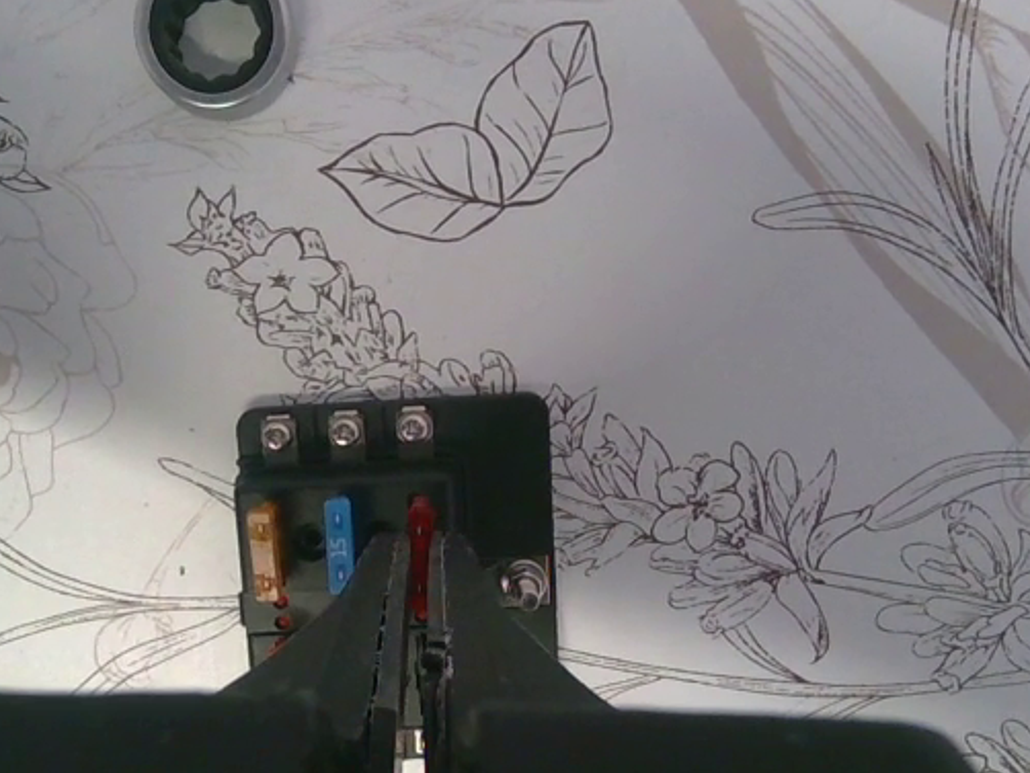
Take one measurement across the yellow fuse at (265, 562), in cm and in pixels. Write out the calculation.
Physical size ≈ 2.1 cm
Opposite edges: (260, 505), (269, 601)
Size in pixels = √((269 − 260)² + (601 − 505)²) = 96 px
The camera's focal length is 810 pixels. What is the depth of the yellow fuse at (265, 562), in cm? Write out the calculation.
Distance from the camera = focal length × physical size / size in pixels = 810 × 2.1 / 96 = 17.7 cm
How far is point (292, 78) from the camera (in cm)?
17.7
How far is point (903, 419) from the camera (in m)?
0.185
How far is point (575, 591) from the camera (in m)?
0.191
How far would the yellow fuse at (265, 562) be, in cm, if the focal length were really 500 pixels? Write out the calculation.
Distance from the camera = focal length × physical size / size in pixels = 500 × 2.1 / 96 = 10.9 cm
